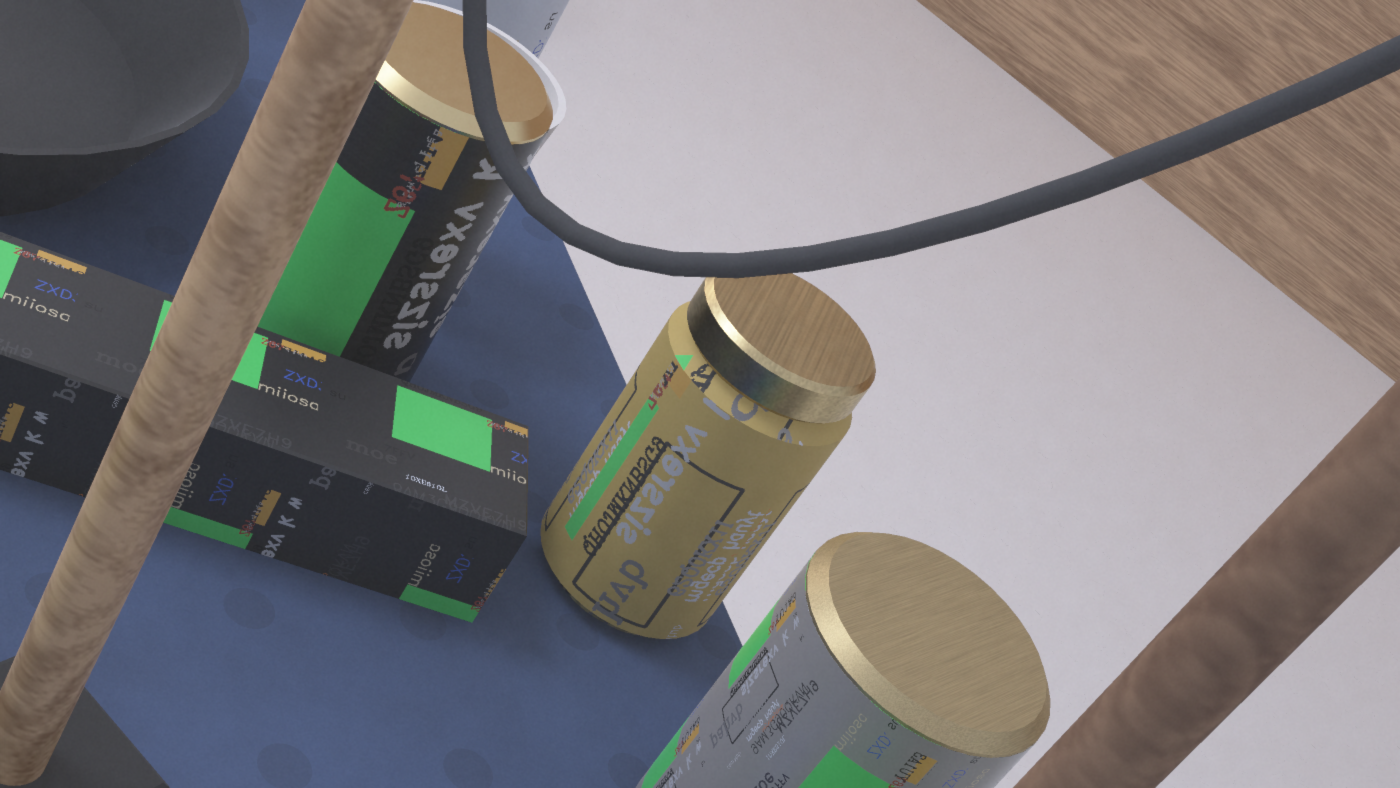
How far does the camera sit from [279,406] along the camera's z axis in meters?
0.515

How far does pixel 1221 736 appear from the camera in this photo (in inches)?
75.48

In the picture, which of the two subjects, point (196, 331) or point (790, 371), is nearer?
point (196, 331)

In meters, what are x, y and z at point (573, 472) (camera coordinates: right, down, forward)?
(-0.040, 0.025, 0.579)

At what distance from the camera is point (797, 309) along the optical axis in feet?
1.798

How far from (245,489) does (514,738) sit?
10.4 centimetres

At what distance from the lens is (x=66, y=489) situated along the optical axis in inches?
19.91

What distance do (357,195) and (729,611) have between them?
3.814 feet

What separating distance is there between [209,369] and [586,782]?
22.2cm

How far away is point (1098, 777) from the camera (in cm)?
25.8

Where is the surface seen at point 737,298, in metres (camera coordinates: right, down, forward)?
(0.011, -0.028, 0.535)

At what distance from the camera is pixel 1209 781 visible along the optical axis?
6.047 feet

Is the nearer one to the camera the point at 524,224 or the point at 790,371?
the point at 790,371

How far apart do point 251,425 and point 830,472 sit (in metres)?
1.443

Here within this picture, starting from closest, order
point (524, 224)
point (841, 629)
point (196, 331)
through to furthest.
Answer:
point (196, 331) < point (841, 629) < point (524, 224)

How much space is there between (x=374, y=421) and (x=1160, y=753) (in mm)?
322

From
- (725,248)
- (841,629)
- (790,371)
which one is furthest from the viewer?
(725,248)

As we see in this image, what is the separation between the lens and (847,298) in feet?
7.330

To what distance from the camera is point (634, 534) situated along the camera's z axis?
553 millimetres

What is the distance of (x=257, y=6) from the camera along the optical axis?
0.759 meters

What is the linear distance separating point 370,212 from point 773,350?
125 millimetres

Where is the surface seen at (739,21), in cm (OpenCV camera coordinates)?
(5.9, -55.8, 272.7)

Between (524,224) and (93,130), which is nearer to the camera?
(93,130)
